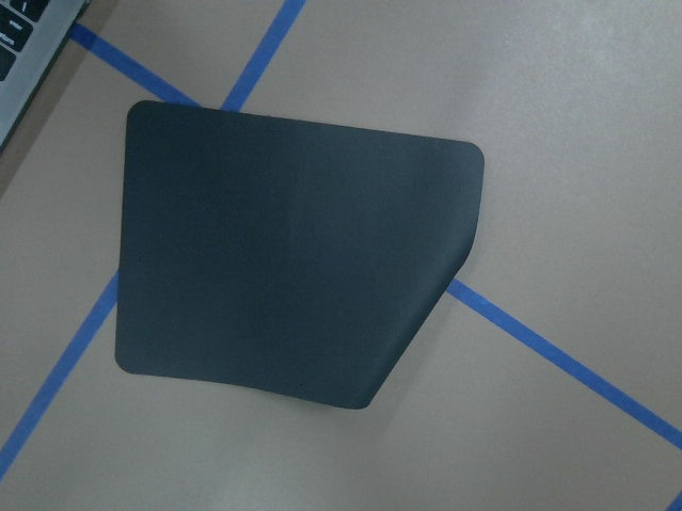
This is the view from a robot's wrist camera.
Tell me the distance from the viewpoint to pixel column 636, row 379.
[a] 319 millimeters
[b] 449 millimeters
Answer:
a
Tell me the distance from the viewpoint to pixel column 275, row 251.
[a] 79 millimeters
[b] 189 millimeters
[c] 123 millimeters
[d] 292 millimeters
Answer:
d
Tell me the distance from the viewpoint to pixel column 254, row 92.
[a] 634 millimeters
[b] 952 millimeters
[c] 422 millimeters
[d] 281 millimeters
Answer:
d
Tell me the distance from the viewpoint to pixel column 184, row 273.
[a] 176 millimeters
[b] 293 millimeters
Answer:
b
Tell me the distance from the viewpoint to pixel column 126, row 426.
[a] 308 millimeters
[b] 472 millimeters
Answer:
a
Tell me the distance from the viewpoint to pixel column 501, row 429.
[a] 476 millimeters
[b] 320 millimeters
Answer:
b
